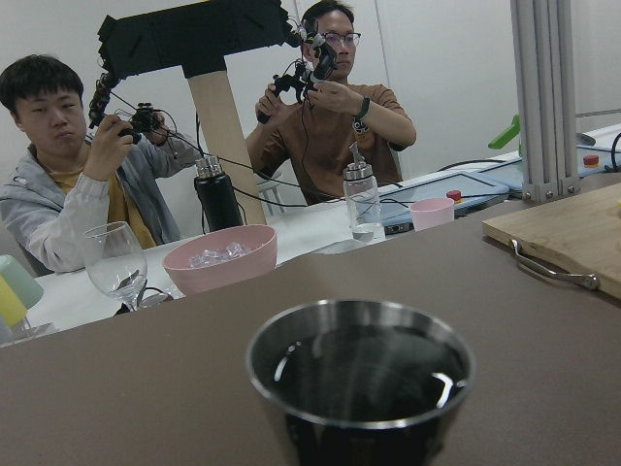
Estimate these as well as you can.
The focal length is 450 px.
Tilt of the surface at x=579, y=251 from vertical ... 89°
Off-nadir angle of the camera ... 71°
